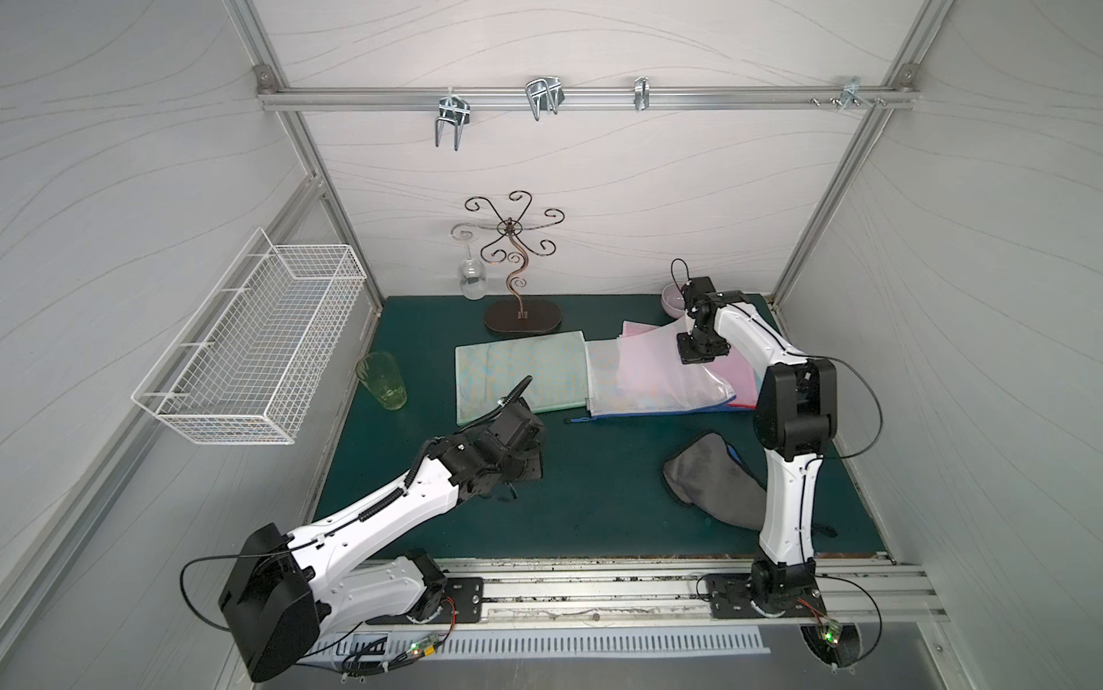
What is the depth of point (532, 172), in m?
0.970
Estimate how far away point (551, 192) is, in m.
1.004
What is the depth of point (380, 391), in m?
0.963
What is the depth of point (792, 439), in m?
0.585
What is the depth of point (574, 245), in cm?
115.6
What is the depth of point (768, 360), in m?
0.614
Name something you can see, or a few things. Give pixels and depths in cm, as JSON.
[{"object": "hanging wine glass", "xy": [472, 272], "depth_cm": 98.0}, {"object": "aluminium base rail", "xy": [553, 593], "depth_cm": 76.5}, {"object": "bronze scroll stand", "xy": [517, 315], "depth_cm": 117.7}, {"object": "green drinking glass", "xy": [379, 372], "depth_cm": 96.3}]
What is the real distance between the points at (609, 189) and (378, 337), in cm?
73.2
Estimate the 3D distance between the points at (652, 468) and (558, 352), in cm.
37.8
